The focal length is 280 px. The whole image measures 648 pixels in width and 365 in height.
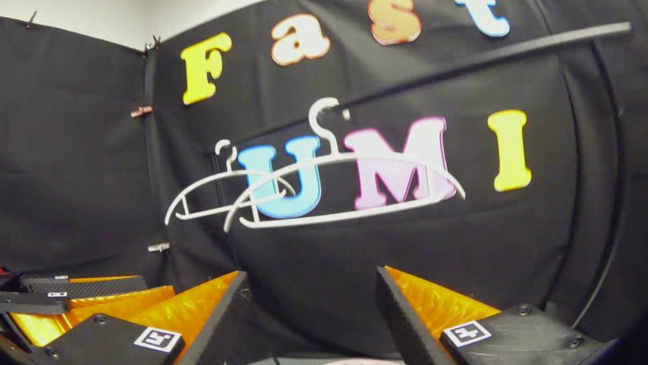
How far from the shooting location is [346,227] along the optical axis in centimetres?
88.2

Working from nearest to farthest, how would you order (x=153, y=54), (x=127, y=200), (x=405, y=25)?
(x=405, y=25)
(x=127, y=200)
(x=153, y=54)

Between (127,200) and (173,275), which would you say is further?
(173,275)

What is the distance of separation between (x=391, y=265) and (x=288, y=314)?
1.582ft

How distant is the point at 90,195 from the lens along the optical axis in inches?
28.22

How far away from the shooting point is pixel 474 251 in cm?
78.7

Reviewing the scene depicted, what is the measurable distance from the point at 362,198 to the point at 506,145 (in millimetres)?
536

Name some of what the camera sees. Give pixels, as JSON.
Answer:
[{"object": "rail", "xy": [471, 65]}]

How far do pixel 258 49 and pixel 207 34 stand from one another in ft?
0.98

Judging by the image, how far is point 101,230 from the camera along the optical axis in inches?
28.98

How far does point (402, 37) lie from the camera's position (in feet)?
2.54

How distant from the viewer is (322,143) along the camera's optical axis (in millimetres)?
883

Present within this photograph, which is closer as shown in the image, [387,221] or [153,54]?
[387,221]

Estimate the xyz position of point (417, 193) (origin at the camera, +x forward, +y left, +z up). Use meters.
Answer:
(0.824, -0.301, -0.045)

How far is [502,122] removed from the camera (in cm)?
73.0

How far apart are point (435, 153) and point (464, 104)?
21.4 centimetres

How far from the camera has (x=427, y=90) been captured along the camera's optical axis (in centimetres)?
78.4

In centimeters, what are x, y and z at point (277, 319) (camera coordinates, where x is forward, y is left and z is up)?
(98.8, 18.1, -66.5)
